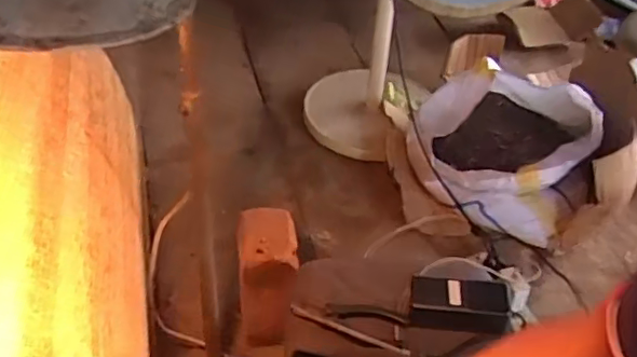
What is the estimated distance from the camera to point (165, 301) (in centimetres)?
113.1

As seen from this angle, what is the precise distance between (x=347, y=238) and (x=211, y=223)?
264 millimetres

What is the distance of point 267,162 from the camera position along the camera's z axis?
139.0 centimetres

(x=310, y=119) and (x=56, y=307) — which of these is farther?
(x=310, y=119)

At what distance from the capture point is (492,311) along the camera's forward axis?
0.794 meters

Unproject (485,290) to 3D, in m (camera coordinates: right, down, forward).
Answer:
(0.215, 0.145, 0.808)

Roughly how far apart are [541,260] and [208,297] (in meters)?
0.646

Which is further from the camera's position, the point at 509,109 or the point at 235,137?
the point at 235,137

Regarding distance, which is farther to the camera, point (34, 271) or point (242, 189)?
point (242, 189)

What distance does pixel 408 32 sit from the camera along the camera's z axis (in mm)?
1718

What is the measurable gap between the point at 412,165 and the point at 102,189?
2.847ft

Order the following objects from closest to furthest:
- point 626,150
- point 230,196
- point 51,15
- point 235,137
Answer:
point 51,15, point 626,150, point 230,196, point 235,137

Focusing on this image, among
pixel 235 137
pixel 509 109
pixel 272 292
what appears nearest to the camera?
pixel 272 292

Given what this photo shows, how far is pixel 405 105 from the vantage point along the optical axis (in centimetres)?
143.6

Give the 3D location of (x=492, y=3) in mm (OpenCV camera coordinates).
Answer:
(470, -472, 1690)

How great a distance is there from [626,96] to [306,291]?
88.0 centimetres

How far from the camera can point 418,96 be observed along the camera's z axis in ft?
5.382

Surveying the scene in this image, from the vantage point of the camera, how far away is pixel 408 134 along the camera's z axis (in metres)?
1.368

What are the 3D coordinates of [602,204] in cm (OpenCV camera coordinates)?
(53.2, 4.8, 116.9)

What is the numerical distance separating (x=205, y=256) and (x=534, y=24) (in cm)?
124.8

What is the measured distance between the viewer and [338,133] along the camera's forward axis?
1390 millimetres

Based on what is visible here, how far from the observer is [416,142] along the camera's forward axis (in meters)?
1.353

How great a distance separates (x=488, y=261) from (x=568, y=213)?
7.65 inches
